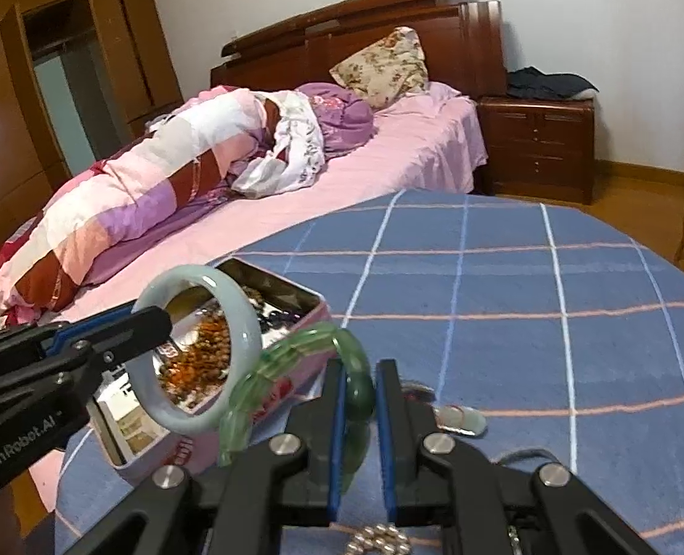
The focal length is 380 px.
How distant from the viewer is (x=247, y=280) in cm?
38.3

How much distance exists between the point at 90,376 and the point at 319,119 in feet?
3.94

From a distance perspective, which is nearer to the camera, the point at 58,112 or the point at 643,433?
the point at 643,433

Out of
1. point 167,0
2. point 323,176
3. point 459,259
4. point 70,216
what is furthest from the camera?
point 167,0

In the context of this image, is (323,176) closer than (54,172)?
Yes

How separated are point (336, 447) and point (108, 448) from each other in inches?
8.95

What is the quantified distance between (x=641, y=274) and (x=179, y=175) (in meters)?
1.02

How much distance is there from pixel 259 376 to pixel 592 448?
0.632 ft

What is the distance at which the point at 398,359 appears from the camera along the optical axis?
276 mm

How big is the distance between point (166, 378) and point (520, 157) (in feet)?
5.34

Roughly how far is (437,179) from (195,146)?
742 millimetres

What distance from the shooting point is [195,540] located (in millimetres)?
57

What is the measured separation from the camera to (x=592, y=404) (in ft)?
0.63

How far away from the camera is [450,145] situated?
1252mm

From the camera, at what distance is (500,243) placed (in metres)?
0.35

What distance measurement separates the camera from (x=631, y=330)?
22.1 cm

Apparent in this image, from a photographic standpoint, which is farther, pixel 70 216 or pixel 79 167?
pixel 79 167

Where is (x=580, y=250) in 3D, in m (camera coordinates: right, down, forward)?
(0.224, -0.025, 0.305)

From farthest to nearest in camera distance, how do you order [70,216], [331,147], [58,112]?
[58,112] > [331,147] > [70,216]

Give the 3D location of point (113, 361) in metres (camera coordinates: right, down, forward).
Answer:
(-0.093, 0.034, 0.131)

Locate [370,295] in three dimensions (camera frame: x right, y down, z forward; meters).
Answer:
(0.026, 0.017, 0.343)

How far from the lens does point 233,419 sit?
0.12 meters

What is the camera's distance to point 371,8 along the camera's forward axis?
1.60 metres
